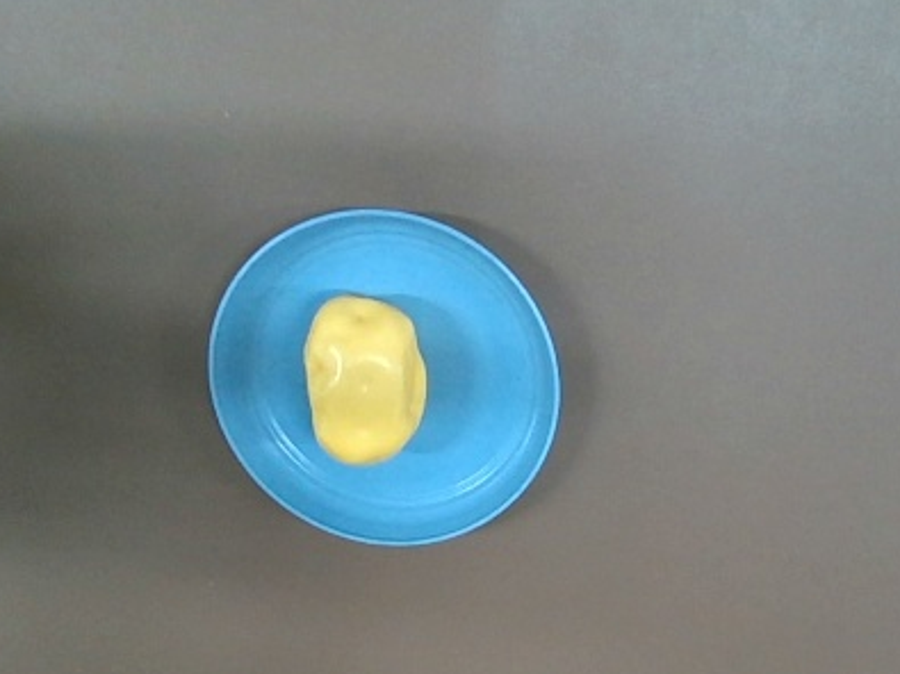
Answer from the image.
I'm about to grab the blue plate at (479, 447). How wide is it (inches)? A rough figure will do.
8 inches.

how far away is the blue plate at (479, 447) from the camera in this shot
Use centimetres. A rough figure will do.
53 centimetres.

